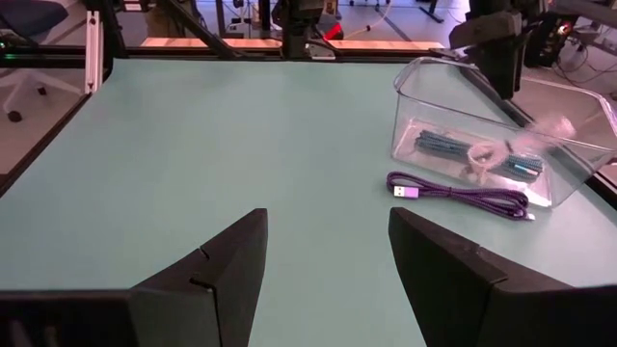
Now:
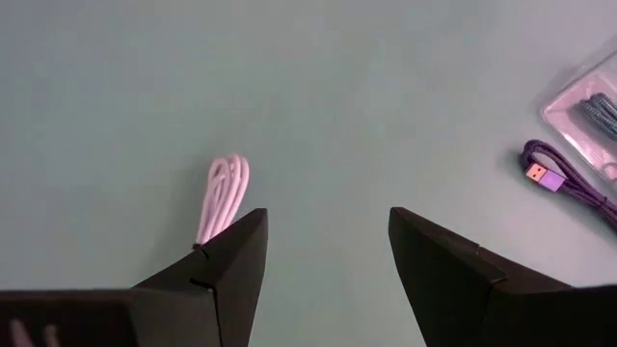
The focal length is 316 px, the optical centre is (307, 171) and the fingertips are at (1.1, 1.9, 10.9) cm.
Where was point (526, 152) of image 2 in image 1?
[388, 181]
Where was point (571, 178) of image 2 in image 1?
[424, 185]
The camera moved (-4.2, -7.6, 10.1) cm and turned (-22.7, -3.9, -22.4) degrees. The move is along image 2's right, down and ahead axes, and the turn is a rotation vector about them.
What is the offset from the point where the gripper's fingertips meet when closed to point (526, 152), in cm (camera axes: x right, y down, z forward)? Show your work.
Same point in image 1: (388, 181)
Lens distortion: small
With the camera's turn undone = (388, 181) rotated by (22.7, 3.9, 22.4) degrees = (430, 91)
Shift in x = 430 − 526 = -96 px
Pixels from centre = 430 − 307 = 123 px
Depth = (focal length × move right − pixels from centre × move ahead) / shift = (316 × (-4.2) − 123 × 10.1) / (-96) = (-1327.2 − 1242.3) / (-96) = -2569.5 / (-96) = 26.8 cm
Right of the camera ≈ 18.9 cm
Down from the camera ≈ -1.6 cm
Offset = (right, down, depth) − fingertips = (18.9, -1.6, 26.8) − (1.1, 1.9, 10.9) = (17.8, -3.5, 15.9) cm
Would the fingertips close on that exact spot? no
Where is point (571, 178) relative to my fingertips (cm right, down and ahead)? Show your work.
Same point in image 1: (424, 185)
Lens distortion: small
With the camera's turn undone = (424, 185) rotated by (22.7, 3.9, 22.4) degrees = (463, 110)
Shift in x = 463 − 571 = -108 px
Pixels from centre = 463 − 307 = 156 px
Depth = (focal length × move right − pixels from centre × move ahead) / shift = (316 × (-4.2) − 156 × 10.1) / (-108) = (-1327.2 − 1575.6) / (-108) = -2902.8 / (-108) = 26.9 cm
Right of the camera ≈ 22.8 cm
Down from the camera ≈ 0.7 cm
Offset = (right, down, depth) − fingertips = (22.8, 0.7, 26.9) − (1.1, 1.9, 10.9) = (21.7, -1.2, 16.0) cm
Would the fingertips close on that exact spot? no
